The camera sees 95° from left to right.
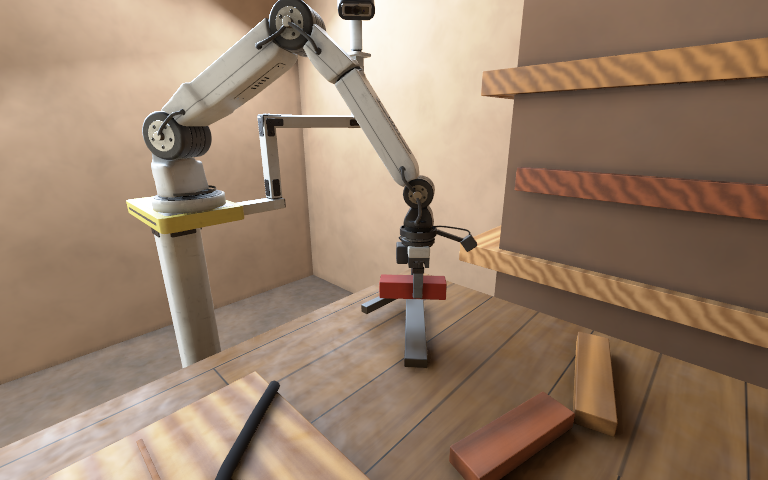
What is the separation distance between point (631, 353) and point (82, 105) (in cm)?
234.1

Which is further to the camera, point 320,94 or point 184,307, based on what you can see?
point 320,94

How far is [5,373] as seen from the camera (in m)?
1.697

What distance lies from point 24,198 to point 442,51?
2.061 m

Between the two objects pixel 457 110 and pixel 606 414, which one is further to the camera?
pixel 457 110

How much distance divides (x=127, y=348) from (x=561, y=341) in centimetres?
223.6

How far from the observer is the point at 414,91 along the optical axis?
1834 millimetres

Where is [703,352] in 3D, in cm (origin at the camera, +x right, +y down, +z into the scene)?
(79.9, 28.1, 87.9)

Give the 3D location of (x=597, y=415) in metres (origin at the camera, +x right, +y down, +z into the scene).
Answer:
(0.286, 0.235, 0.471)

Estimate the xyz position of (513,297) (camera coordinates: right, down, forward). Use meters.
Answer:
(0.445, 0.198, 1.208)

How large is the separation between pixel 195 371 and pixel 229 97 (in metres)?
0.479

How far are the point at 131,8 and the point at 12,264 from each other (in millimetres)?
1357

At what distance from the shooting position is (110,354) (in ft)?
6.289

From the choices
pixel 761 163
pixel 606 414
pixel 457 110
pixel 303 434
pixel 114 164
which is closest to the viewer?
pixel 303 434

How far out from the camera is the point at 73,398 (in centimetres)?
160.6

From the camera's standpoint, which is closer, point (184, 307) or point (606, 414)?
point (606, 414)

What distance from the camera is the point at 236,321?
223.7cm

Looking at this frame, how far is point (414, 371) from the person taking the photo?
59.5cm

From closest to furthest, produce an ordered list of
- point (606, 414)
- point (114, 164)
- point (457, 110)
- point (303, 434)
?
point (303, 434) → point (606, 414) → point (457, 110) → point (114, 164)

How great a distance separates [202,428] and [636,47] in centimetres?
115.2

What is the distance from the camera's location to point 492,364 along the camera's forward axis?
0.612 meters

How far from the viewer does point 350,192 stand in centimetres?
237.1

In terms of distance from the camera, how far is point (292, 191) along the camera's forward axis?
2.630 m
